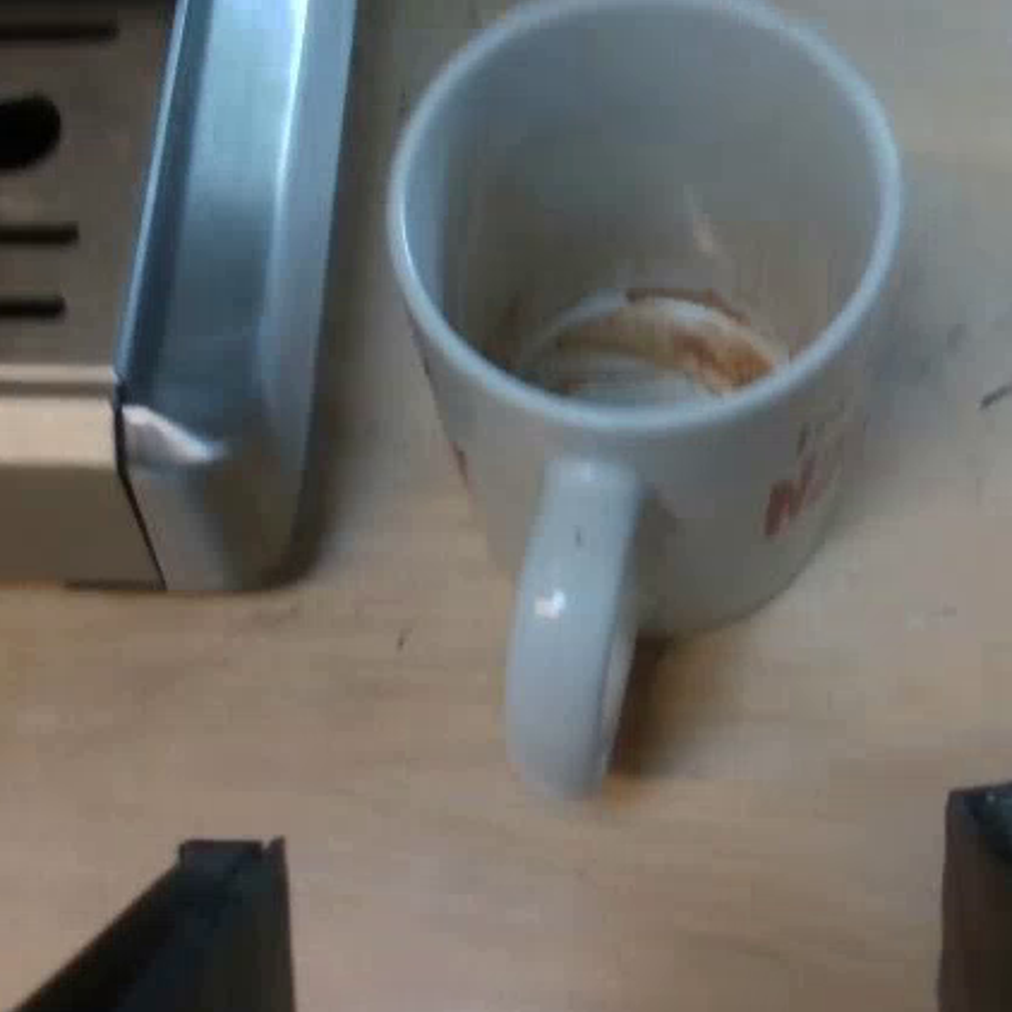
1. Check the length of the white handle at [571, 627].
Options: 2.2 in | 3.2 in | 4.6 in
2.2 in
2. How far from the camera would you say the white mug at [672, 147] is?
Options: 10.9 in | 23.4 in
10.9 in
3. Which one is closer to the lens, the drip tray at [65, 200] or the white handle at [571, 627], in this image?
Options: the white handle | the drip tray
the white handle
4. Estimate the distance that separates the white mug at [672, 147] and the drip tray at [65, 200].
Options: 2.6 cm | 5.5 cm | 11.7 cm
11.7 cm
